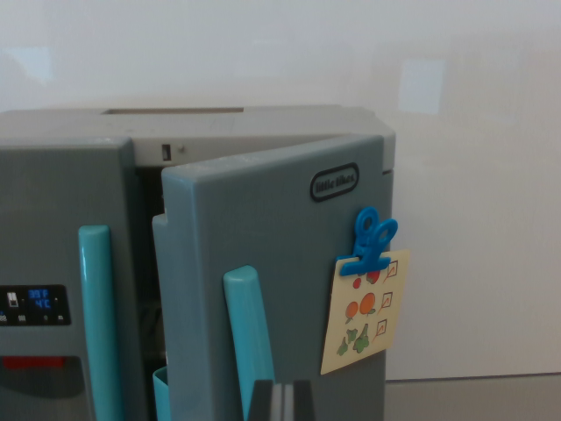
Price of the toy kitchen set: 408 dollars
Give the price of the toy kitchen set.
408 dollars

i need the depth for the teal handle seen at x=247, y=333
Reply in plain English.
The estimated depth of the teal handle seen at x=247, y=333 from the camera is 26.3cm.

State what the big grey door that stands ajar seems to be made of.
Plastic

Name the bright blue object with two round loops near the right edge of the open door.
A toy clip

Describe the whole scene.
A grey toy fridge with teal handles stands against a plain pale wall, with its right door partly open. A cream card with pictures of produce hangs from the door, and a small dark display panel is on the left door. The tips of a dark gripper show at the bottom edge.

